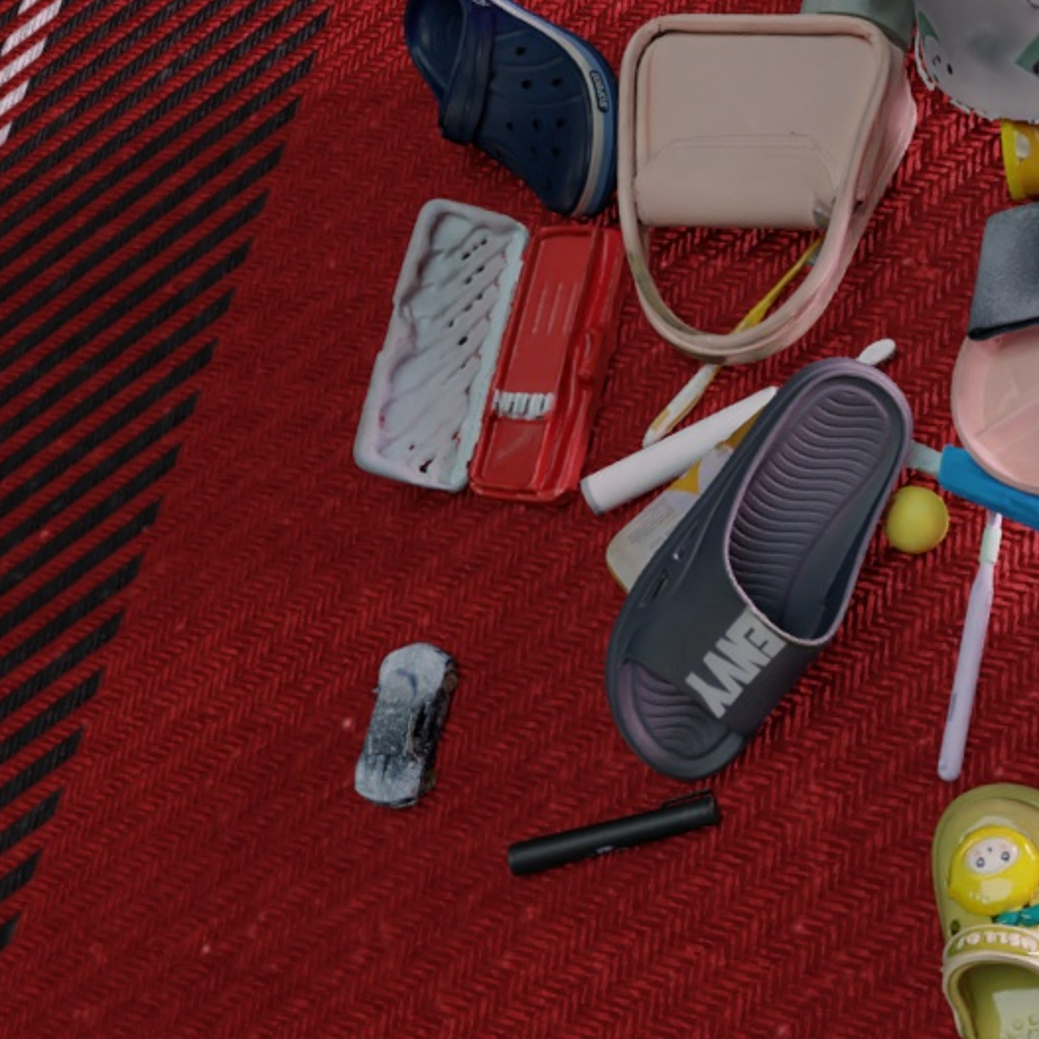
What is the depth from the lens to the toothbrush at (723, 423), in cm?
115.3
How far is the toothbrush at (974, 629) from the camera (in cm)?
105.2
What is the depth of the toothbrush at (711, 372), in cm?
118.4
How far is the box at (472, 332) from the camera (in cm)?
121.8
